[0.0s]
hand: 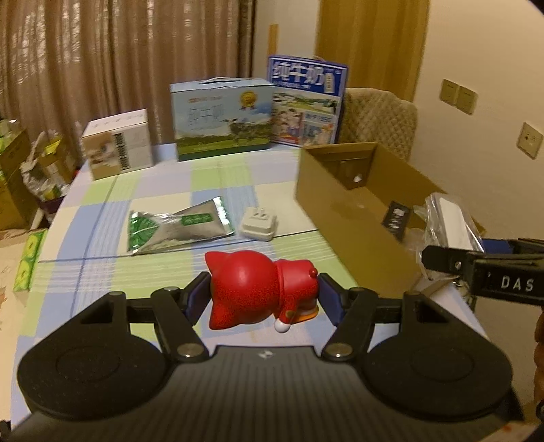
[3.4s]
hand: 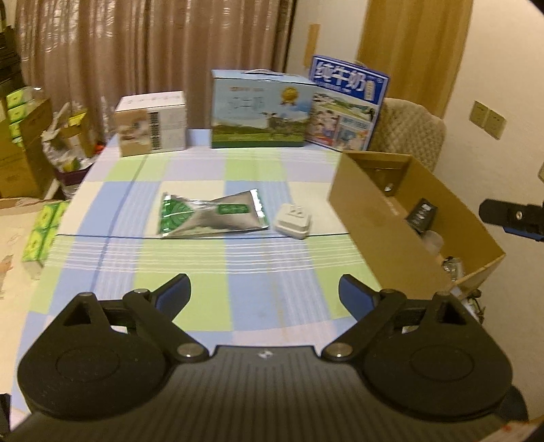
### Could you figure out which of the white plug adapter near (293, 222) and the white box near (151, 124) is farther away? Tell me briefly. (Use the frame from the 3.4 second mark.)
The white box is further away.

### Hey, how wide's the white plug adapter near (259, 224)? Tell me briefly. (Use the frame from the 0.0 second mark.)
About 0.070 metres.

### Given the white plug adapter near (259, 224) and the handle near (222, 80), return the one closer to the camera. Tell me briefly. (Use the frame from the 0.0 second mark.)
The white plug adapter is nearer the lens.

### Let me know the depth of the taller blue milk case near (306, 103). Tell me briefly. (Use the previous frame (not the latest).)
I'd estimate 0.677 metres.

